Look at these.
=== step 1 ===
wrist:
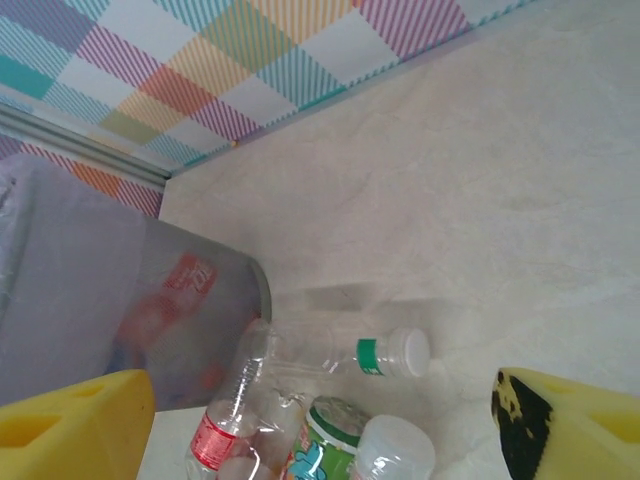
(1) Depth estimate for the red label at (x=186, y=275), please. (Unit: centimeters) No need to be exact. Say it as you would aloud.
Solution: forty-two centimetres
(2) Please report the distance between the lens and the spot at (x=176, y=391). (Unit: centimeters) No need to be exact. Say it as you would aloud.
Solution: forty-one centimetres
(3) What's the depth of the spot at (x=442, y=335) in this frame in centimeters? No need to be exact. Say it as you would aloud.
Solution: thirty-four centimetres
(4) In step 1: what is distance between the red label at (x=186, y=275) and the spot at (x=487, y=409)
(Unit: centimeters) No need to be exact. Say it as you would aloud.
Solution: thirty-one centimetres
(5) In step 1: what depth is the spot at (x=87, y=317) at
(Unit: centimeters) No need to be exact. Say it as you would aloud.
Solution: thirty-two centimetres
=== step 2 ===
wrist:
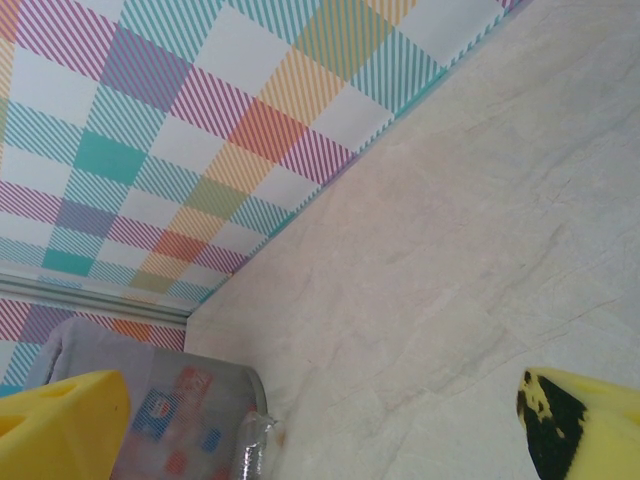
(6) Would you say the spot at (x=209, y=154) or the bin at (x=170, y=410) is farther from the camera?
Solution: the spot at (x=209, y=154)
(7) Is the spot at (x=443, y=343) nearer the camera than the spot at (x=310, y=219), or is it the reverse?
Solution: the spot at (x=443, y=343)
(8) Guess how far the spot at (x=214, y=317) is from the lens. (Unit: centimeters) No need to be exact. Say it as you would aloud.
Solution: eighty-six centimetres
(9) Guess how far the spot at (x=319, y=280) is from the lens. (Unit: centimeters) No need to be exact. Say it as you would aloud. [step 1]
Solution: forty-five centimetres
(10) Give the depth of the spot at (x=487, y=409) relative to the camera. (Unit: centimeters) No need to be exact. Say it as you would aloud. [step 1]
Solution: thirty centimetres
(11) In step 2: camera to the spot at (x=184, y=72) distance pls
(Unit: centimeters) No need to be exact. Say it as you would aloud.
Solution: forty-nine centimetres
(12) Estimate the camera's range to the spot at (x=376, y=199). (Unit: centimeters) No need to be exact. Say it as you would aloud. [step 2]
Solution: fifty-two centimetres
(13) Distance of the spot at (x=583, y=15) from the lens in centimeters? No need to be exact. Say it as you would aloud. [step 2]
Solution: thirty-five centimetres
